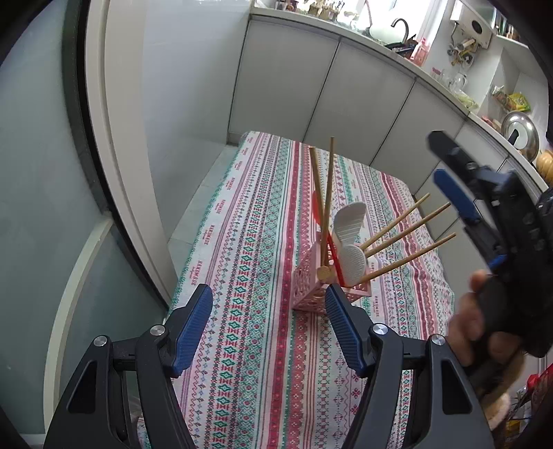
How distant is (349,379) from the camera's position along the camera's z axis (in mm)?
251

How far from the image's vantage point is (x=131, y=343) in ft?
0.222

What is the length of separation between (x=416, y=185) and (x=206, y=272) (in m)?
1.359

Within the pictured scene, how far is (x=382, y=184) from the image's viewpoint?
1.997 ft

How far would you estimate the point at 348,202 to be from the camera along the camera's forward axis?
506 mm

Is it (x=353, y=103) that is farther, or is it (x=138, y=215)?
(x=353, y=103)

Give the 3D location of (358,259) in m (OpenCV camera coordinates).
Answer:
(0.098, 0.029, 0.220)

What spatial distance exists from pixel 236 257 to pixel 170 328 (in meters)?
0.258

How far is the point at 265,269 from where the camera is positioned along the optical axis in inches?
13.22

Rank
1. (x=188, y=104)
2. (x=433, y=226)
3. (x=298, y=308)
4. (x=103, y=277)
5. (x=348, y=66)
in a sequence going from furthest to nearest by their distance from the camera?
(x=433, y=226), (x=348, y=66), (x=188, y=104), (x=298, y=308), (x=103, y=277)

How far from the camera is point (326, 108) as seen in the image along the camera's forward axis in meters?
0.875

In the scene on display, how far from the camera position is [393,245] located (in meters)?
0.451

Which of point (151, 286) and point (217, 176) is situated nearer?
point (151, 286)

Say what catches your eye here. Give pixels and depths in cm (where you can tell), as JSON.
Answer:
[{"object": "faucet", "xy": [406, 30]}, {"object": "countertop", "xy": [355, 36]}, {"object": "table", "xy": [241, 345], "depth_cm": 25.6}, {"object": "red utensil", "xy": [315, 210]}, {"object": "pink lattice utensil holder", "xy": [311, 276], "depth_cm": 25.0}]

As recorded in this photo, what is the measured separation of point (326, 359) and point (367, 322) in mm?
240

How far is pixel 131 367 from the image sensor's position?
5.9cm

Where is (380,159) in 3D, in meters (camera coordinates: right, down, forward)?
(0.622, -0.416, 1.032)

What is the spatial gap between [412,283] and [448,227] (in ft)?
2.513
